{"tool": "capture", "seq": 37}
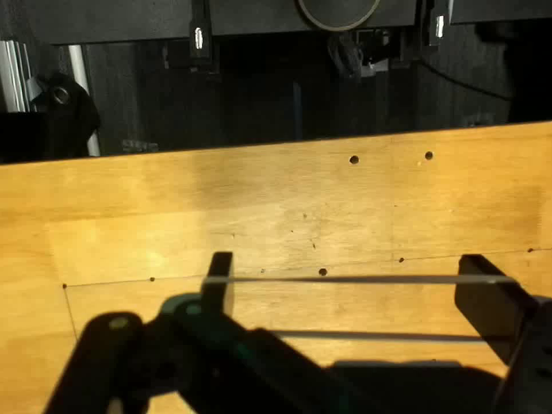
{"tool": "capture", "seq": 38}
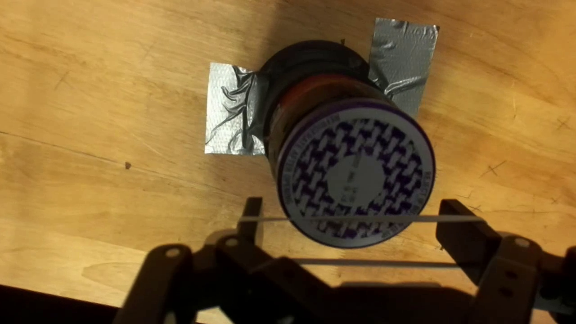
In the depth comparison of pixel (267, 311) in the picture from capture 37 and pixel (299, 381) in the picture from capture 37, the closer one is pixel (299, 381) in the picture from capture 37.
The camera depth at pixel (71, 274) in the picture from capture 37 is 487 millimetres.
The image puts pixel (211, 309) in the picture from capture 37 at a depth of 117 millimetres.
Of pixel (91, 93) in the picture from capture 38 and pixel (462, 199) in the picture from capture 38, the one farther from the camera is pixel (462, 199) in the picture from capture 38.
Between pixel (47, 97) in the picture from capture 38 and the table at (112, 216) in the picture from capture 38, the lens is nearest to pixel (47, 97) in the picture from capture 38.
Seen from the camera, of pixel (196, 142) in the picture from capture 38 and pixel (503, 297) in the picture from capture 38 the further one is pixel (196, 142) in the picture from capture 38.
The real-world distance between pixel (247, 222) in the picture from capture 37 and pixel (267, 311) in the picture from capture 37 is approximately 110 millimetres.
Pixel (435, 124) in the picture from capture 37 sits 1141 millimetres from the camera.
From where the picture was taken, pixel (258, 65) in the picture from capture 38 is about 245 millimetres away.
